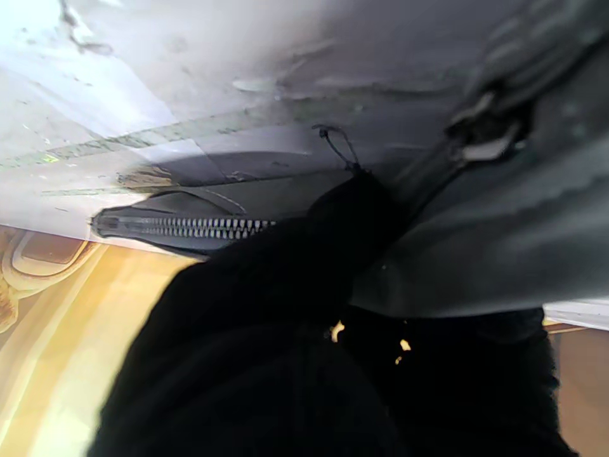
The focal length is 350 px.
The depth of pixel [124, 334] is 0.482 m.
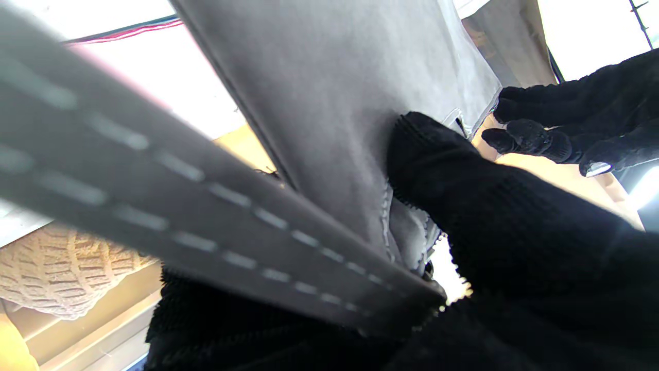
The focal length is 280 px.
The depth of the grey fabric at pixel [349, 103] is 0.094 m.
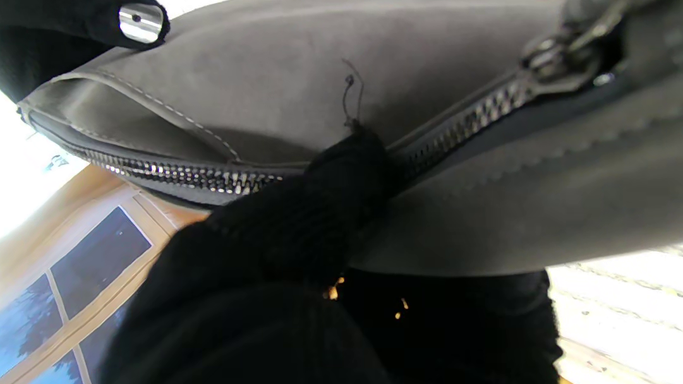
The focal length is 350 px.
The depth of pixel [582, 331] is 0.358 m.
